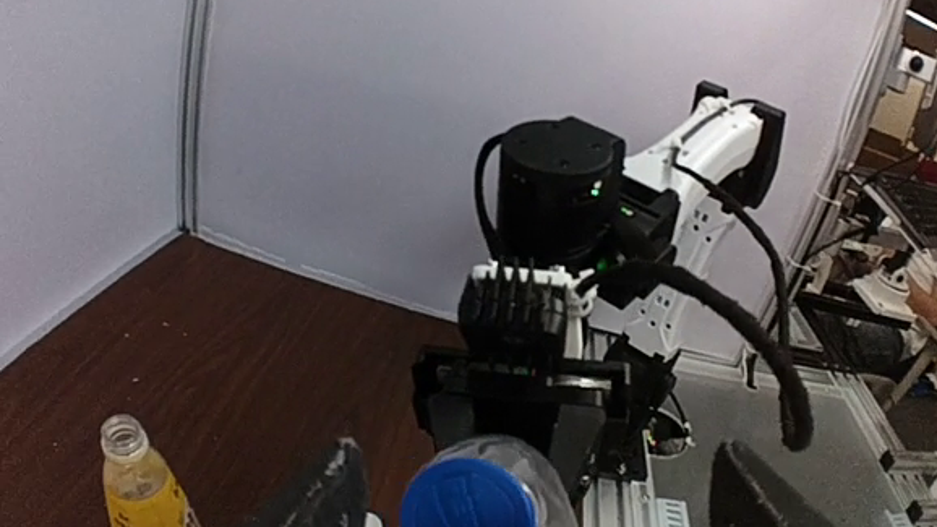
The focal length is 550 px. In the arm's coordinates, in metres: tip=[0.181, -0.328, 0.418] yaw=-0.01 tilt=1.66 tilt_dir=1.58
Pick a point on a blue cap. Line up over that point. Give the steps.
Blue cap: pixel (470, 513)
Going straight down, the gripper lands at: (522, 517)
Gap right in the image: about -0.010 m
Gap up in the image: about 0.001 m
Image right, in the arm's axes = (cos(yaw), sin(yaw)) = (cos(-0.01), sin(-0.01)) = (1.000, -0.010)
Image up, in the arm's axes = (-sin(yaw), cos(yaw)) = (0.010, 1.000)
Move = gap right * image right + gap up * image up = -0.010 * (1.000, -0.010) + 0.001 * (0.010, 1.000) = (-0.010, 0.001) m
Target = tip + move = (0.181, -0.328) + (-0.010, 0.001) = (0.171, -0.327) m
Distance to move = sqrt((-0.010)^2 + 0.001^2) = 0.010 m
Lined up before moving (within 0.02 m)? 0.010 < 0.02, so yes
